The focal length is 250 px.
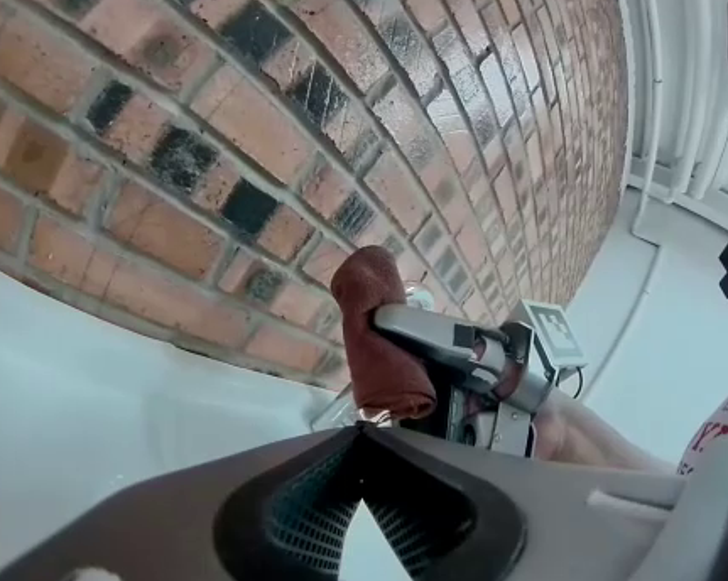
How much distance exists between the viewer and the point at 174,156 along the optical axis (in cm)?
16.4

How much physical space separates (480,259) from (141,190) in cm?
52.2

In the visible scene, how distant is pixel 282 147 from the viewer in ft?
0.692

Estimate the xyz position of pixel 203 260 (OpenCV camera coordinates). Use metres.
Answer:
(-0.150, -0.030, 0.215)

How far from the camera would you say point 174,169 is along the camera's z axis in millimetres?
169

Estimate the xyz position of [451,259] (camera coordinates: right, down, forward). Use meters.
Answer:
(0.151, -0.055, 0.428)

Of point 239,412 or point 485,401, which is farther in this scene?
point 239,412

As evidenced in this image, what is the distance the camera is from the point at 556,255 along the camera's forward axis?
0.772 m

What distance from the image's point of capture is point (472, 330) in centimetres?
18.0

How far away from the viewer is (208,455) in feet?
0.684

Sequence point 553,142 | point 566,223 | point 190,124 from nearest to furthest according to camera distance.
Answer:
1. point 190,124
2. point 553,142
3. point 566,223

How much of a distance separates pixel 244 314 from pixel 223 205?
0.119 m

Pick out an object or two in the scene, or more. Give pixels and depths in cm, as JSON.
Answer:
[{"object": "cloth", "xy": [379, 343], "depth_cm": 18.0}]

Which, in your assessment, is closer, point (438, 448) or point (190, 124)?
point (438, 448)

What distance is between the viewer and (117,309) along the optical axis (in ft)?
0.596

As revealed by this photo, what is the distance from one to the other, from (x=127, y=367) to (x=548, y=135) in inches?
30.52

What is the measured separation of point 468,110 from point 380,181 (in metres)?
0.175

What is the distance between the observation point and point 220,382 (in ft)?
0.852
